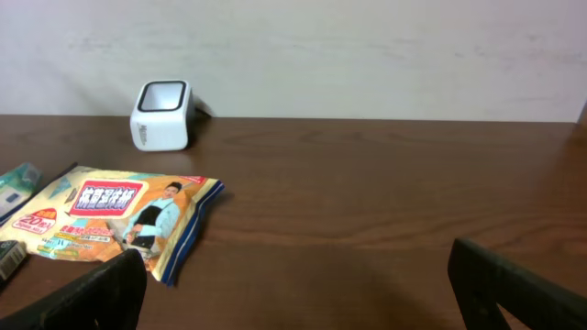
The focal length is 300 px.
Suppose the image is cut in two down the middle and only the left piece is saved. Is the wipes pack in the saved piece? Yes.
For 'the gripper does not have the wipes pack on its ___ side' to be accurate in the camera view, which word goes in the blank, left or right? Right.
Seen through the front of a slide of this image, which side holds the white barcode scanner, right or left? Left.
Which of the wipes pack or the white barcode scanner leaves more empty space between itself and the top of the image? The wipes pack.
